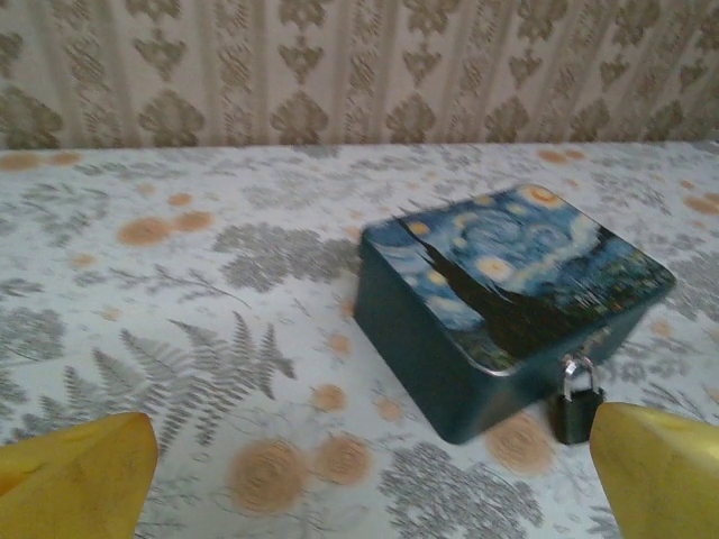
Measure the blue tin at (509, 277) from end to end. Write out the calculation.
True size ≈ 18.2 cm
Opposite edges: (385, 359), (595, 222)
Size in the image = sqrt((595 - 385)^2 + (359 - 222)^2) = 251 px
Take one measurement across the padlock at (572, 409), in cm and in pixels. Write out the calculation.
True size ≈ 5.2 cm
Opposite edges: (561, 443), (590, 361)
Size in the image = sqrt((590 - 561)^2 + (443 - 361)^2) = 87 px
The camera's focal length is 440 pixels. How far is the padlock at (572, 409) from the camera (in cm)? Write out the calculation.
Depth = focal length * true size / size in the image = 440 * 5.2 / 87 = 26.3 cm
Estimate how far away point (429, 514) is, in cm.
22.5
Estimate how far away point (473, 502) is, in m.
0.23
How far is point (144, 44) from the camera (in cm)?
43.0
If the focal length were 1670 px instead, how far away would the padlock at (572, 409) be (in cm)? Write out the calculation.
Depth = focal length * true size / size in the image = 1670 * 5.2 / 87 = 99.8 cm
